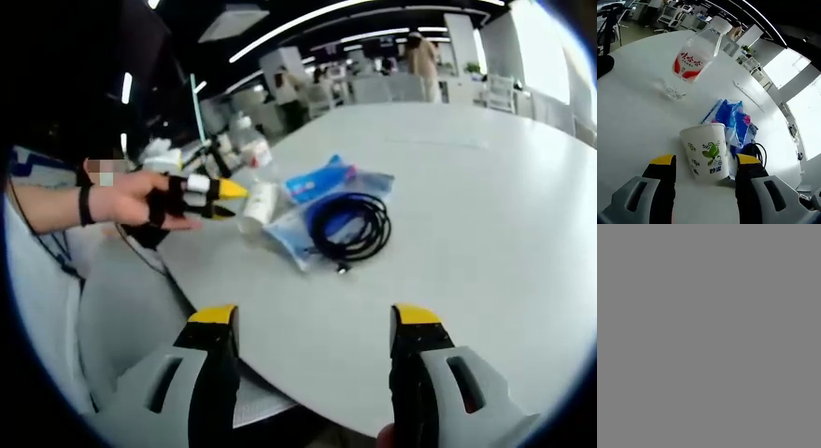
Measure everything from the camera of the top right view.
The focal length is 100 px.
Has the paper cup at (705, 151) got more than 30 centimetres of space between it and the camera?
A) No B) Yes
A

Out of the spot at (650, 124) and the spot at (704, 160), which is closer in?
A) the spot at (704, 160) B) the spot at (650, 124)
A

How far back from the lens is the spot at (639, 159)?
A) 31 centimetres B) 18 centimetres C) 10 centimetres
C

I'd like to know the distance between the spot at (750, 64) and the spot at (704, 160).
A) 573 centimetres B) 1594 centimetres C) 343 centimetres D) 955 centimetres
C

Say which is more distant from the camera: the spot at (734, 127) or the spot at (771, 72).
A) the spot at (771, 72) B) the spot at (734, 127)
A

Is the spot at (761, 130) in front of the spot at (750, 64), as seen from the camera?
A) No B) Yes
B

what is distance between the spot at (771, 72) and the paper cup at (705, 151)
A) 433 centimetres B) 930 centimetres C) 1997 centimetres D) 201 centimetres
A

